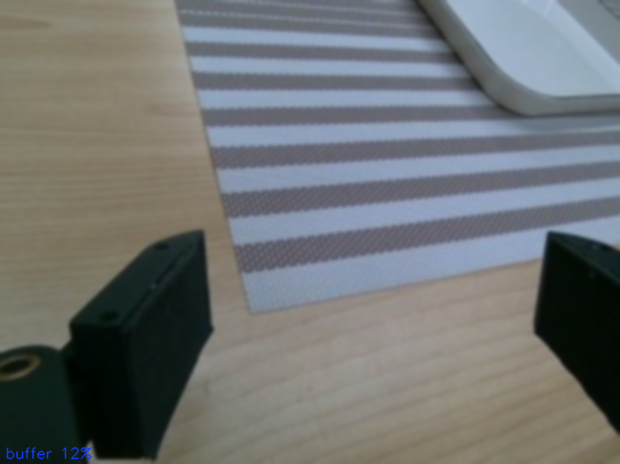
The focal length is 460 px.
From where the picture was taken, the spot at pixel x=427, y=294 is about 16.6 cm away.
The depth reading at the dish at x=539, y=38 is 30.6 cm.
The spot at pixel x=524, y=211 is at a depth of 20.5 cm.
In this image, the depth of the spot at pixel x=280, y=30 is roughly 23.8 cm.
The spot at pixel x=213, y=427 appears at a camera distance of 12.6 cm.
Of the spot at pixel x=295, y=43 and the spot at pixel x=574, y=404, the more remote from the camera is the spot at pixel x=295, y=43.
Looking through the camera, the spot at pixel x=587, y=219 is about 21.2 cm away.
